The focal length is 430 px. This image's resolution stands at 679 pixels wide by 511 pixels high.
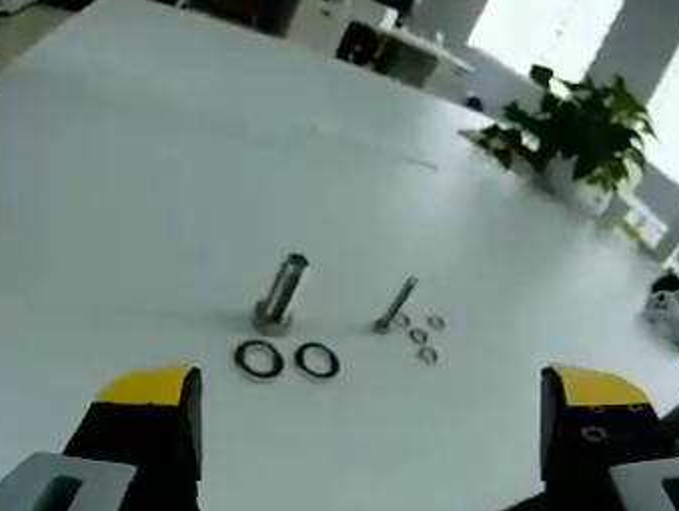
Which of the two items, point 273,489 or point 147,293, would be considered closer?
point 273,489

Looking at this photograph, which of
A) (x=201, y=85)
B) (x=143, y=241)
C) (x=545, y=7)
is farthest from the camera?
(x=545, y=7)

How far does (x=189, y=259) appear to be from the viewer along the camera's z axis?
1.108 feet

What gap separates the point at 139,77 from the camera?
0.548m

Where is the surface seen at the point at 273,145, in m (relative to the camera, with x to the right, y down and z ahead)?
(-0.092, -0.149, 0.563)

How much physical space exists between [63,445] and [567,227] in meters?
0.943

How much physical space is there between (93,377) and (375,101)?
891mm

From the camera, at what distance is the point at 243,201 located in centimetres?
43.3

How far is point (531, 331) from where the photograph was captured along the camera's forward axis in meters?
0.464

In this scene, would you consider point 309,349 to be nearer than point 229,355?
No

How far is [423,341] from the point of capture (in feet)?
1.249

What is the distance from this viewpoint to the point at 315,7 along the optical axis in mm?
2684

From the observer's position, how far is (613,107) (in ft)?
2.915

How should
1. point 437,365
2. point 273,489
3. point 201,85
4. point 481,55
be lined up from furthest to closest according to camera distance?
point 481,55
point 201,85
point 437,365
point 273,489

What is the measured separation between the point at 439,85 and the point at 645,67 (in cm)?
180.6

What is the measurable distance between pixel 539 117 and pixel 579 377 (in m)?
1.036

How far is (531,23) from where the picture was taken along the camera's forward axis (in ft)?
10.985

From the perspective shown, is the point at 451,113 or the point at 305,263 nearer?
the point at 305,263

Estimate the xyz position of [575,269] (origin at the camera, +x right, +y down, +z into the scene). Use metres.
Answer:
(0.413, 0.038, 0.667)

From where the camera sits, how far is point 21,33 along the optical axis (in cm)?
197.1

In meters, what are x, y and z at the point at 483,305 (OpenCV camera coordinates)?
(0.164, 0.061, 0.468)

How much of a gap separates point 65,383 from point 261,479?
0.425 ft

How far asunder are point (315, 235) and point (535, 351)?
0.910 feet
